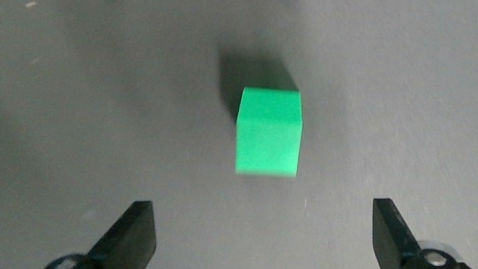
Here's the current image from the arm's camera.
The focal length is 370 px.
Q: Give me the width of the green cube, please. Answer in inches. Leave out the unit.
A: 1.3
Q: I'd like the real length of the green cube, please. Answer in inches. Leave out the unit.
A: 1.9
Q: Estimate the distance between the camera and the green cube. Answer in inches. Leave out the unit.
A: 7.8
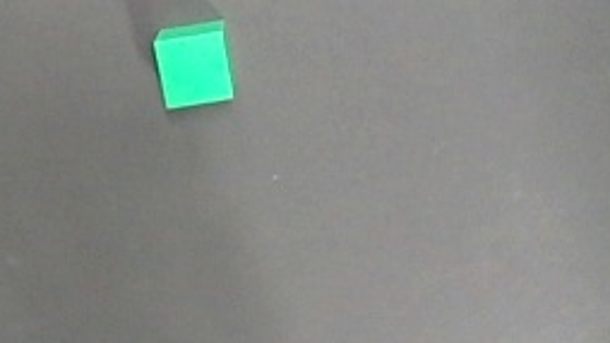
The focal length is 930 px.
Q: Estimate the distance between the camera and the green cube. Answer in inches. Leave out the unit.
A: 18.4
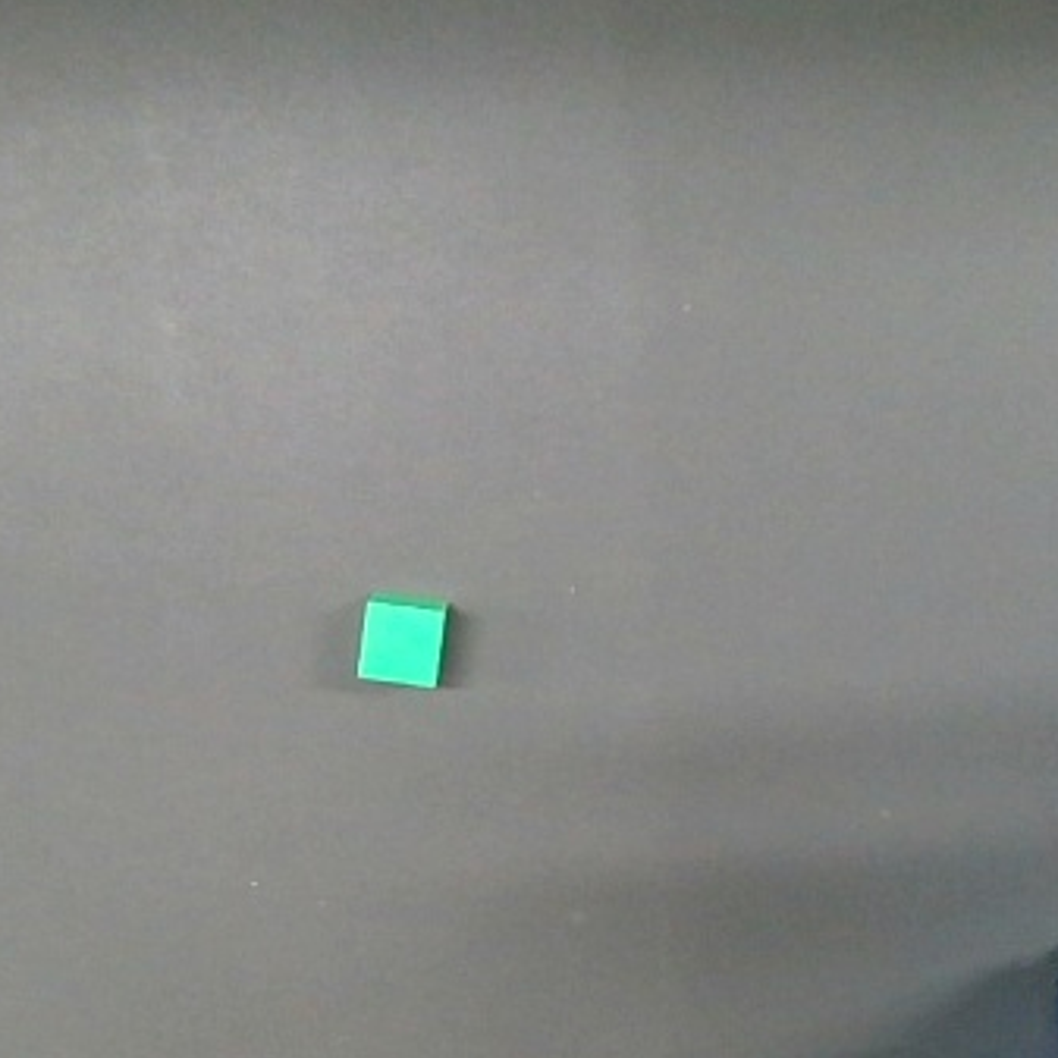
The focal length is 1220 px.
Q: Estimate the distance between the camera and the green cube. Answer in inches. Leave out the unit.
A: 21.4
